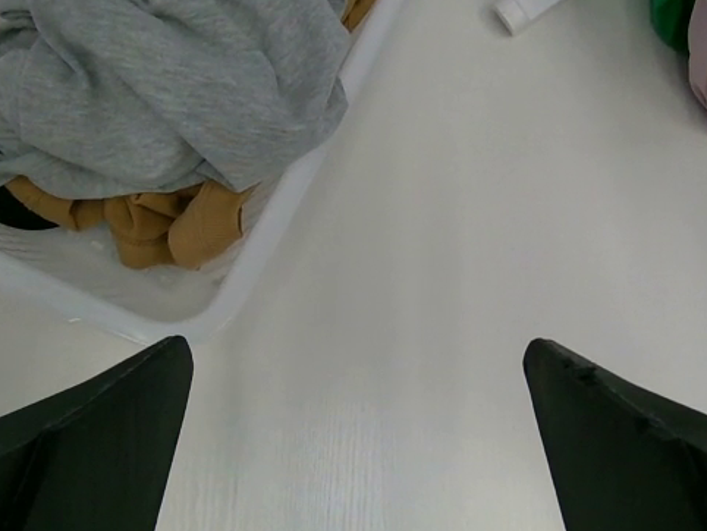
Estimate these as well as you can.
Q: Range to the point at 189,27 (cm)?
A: That's 26.9 centimetres.
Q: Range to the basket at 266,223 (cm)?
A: That's 29.0 centimetres.
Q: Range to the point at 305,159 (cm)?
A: That's 30.4 centimetres.
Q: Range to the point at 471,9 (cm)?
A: That's 49.2 centimetres.
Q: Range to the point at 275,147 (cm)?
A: That's 27.6 centimetres.
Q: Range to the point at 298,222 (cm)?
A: That's 40.6 centimetres.
